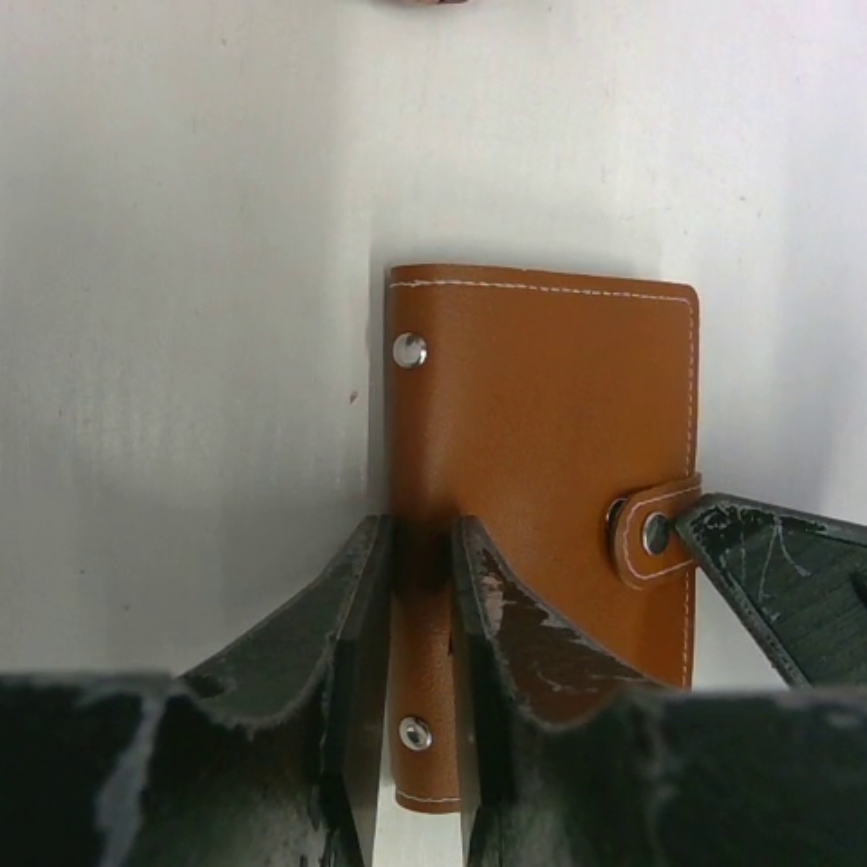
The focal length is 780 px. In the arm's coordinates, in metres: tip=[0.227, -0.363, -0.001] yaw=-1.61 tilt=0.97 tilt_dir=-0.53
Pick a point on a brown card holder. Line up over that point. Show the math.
Brown card holder: at (544, 360)
Where the gripper would land: (415, 533)
Error right in the picture ≈ 0.024 m
Error up in the picture ≈ 0.033 m
Picture right, in the arm's axes = (cos(yaw), sin(yaw)) = (cos(-1.61), sin(-1.61)) = (-0.039, -0.999)
Picture up, in the arm's axes = (-sin(yaw), cos(yaw)) = (0.999, -0.039)
Move = error right × picture right + error up × picture up = 0.024 × (-0.039, -0.999) + 0.033 × (0.999, -0.039) = (0.032, -0.025) m
Target = tip + move = (0.227, -0.363) + (0.032, -0.025) = (0.259, -0.388) m
Length of the move = √(0.032² + (-0.025)²) = 0.041 m
Already lined up (within 0.02 m)? 0.041 ≥ 0.02, so no
